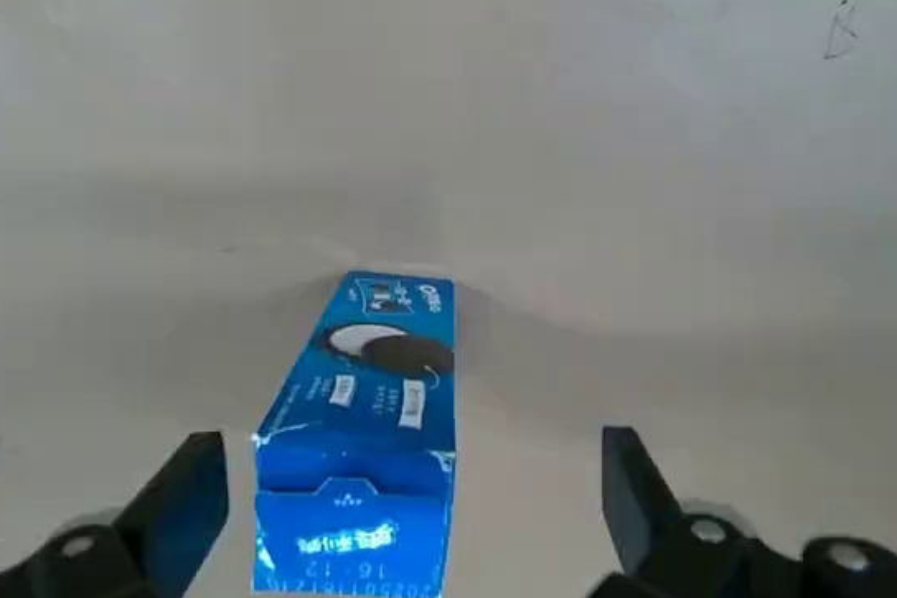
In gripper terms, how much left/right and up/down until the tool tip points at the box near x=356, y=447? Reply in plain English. Shift 21 millimeters left and 19 millimeters down.
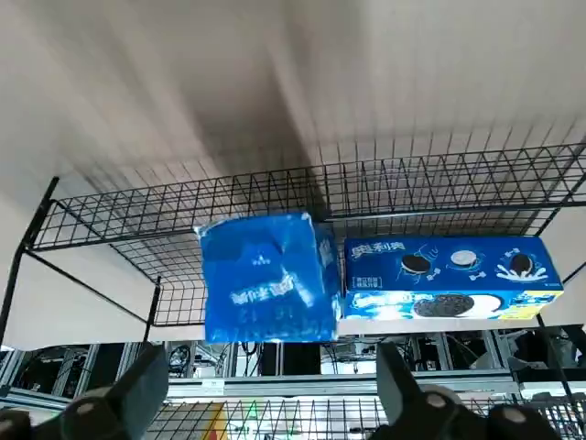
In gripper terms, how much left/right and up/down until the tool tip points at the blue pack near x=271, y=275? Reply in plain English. Shift 5 millimeters left and 18 millimeters up.
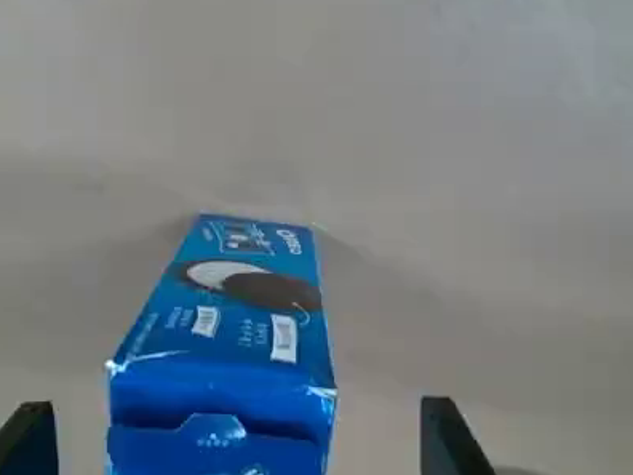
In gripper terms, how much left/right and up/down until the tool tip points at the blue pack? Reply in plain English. Shift 6 millimeters left and 5 millimeters up.
